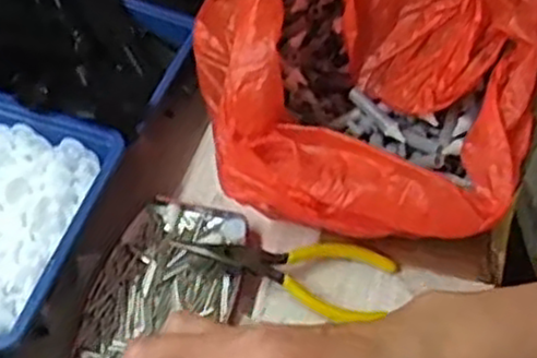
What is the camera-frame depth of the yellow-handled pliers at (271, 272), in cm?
45.7
